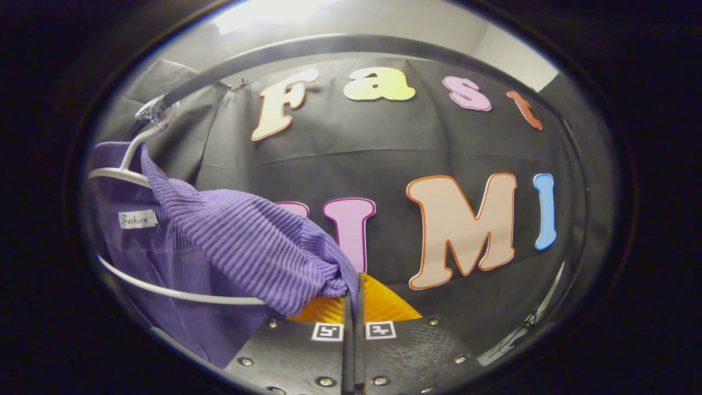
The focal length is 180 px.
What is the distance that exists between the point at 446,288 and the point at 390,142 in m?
0.432

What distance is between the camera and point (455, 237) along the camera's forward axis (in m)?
0.342

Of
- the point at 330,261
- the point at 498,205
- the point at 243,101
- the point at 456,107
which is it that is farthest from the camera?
the point at 243,101

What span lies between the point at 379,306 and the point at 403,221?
298mm

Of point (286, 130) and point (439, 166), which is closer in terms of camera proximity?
point (439, 166)

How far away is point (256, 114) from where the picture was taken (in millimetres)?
498

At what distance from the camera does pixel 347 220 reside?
388 millimetres

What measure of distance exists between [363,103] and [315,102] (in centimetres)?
15.9

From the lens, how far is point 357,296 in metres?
0.099

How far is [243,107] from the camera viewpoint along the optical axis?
51.8 cm

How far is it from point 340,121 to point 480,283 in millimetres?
625

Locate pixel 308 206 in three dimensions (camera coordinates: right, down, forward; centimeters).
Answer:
(-10.6, 1.2, 41.8)

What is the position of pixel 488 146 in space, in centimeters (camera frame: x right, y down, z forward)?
(39.3, -18.1, 37.0)

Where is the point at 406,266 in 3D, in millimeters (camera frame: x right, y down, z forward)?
(120, 164, 358)

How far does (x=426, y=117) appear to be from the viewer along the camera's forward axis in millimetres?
409

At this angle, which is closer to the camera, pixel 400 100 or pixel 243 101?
pixel 400 100

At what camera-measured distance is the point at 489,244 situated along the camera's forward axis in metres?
0.330

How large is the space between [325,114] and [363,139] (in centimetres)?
15.8

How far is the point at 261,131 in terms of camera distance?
1.551ft

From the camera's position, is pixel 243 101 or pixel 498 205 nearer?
pixel 498 205

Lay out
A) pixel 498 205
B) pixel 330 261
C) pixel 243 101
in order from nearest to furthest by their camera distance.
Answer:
pixel 330 261
pixel 498 205
pixel 243 101

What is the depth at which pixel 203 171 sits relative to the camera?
43.5 centimetres

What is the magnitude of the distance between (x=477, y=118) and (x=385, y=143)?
356 mm
